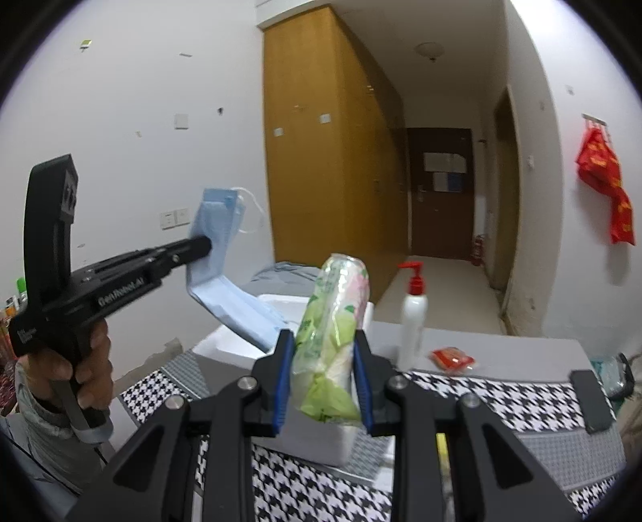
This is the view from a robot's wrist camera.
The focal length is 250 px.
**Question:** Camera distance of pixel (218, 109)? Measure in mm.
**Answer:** 1147 mm

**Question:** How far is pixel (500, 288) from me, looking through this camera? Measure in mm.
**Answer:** 2258 mm

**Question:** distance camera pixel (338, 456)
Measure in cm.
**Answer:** 22.9 cm

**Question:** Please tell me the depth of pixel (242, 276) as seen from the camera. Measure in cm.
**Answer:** 154.5 cm

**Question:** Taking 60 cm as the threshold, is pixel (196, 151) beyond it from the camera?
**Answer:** yes

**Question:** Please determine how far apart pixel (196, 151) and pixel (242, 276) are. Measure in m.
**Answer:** 0.832 m

